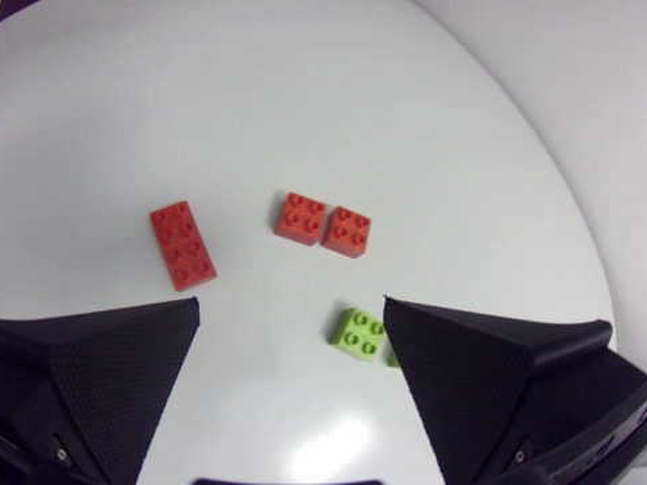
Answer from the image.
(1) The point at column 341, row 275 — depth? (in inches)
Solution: 9.7 inches
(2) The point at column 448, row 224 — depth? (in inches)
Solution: 12.1 inches
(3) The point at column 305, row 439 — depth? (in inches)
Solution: 7.6 inches
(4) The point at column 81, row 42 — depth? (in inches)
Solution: 9.0 inches
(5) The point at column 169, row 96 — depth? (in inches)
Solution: 9.7 inches
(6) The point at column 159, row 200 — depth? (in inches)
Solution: 8.4 inches
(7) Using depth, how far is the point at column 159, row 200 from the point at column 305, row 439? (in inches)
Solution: 8.5 inches
